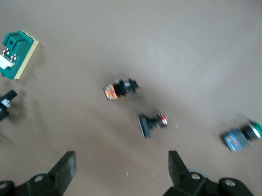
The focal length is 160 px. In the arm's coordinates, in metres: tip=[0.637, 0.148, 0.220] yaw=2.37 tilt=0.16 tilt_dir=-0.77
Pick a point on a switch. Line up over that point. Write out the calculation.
Switch: pixel (18, 54)
Spot straight below the gripper: (141, 112)
Gap right in the picture ≈ -0.291 m
Gap up in the picture ≈ 0.145 m
Picture right, in the arm's axes = (cos(yaw), sin(yaw)) = (cos(2.37), sin(2.37)) = (-0.717, 0.697)
Picture up, in the arm's axes = (-sin(yaw), cos(yaw)) = (-0.697, -0.717)
Move = gap right × picture right + gap up × picture up = -0.291 × (-0.717, 0.697) + 0.145 × (-0.697, -0.717) = (0.108, -0.307) m
Target = tip + move = (0.637, 0.148) + (0.108, -0.307) = (0.745, -0.159) m
Length of the move = √(0.108² + (-0.307)²) = 0.325 m
Lined up to begin with (within 0.02 m)? 0.325 ≥ 0.02, so no
